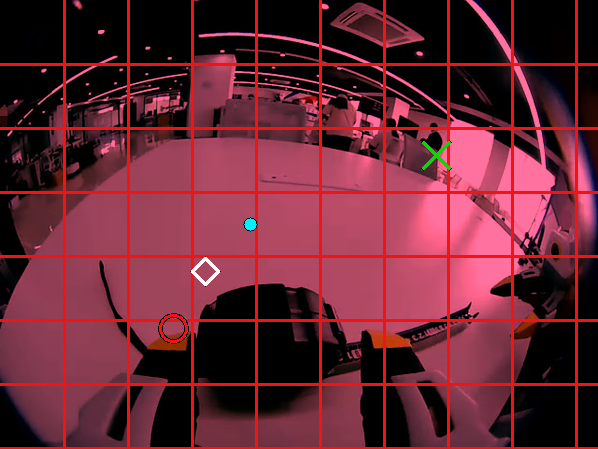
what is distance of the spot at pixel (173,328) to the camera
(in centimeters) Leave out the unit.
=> 13.8
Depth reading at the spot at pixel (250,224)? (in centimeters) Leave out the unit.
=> 28.3
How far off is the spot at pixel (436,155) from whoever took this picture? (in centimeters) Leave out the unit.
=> 128.3
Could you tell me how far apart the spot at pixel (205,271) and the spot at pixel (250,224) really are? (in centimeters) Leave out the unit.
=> 10.7
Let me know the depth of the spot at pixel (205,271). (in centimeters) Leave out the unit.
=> 19.8
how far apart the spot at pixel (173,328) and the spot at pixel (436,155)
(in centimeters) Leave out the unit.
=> 200.2
